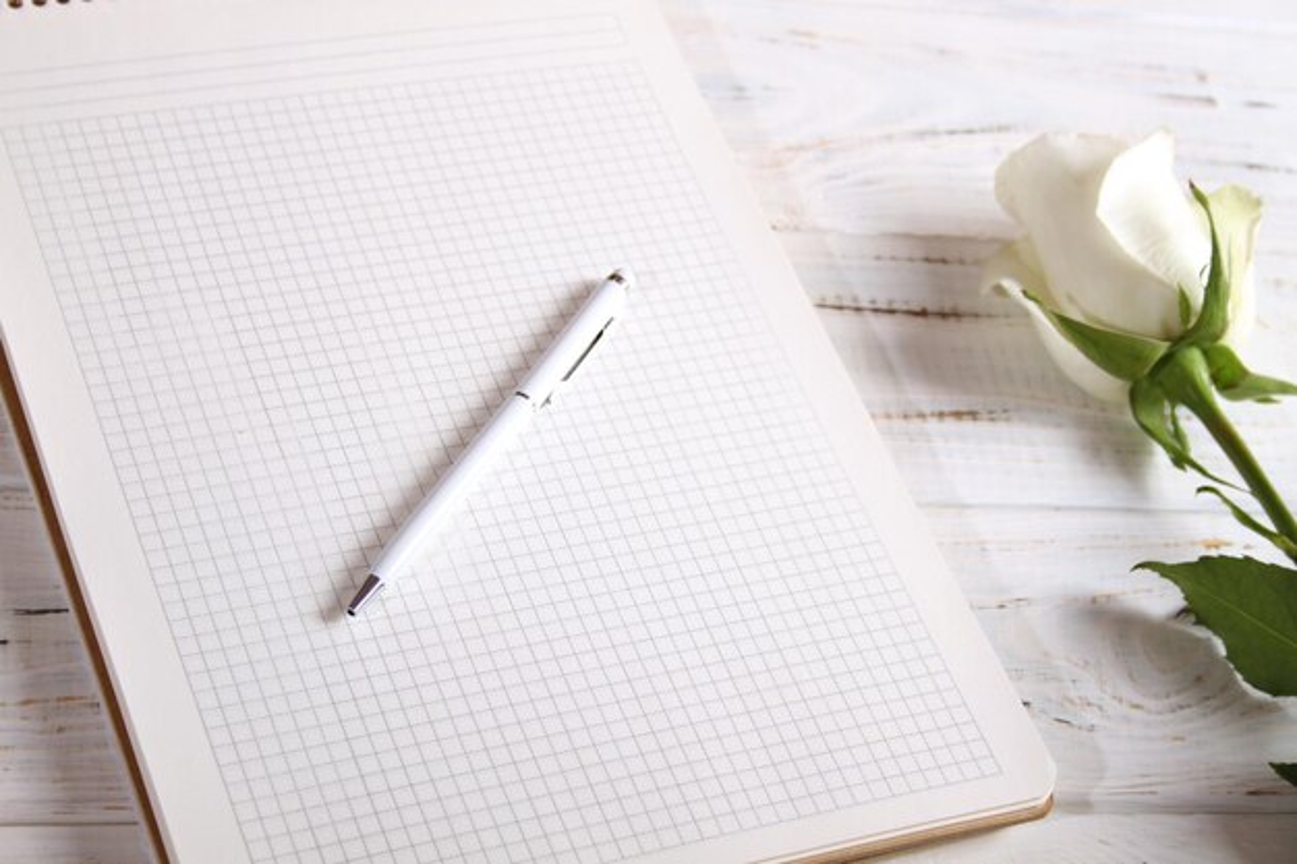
width of the white rose at (1113,243):
7.6 centimeters.
the rose petal at (1082,237) size along longest axis:
6.5 centimeters.
the pen barrel at (454,485) span across:
0.8 centimeters.
point-to-point distance the pen barrel at (454,485)–the white rose at (1113,243):
20.7 centimeters.
true width of the rose petal at (1082,237):
4.1 centimeters.
the white pen at (500,432) width across:
0.8 centimeters.
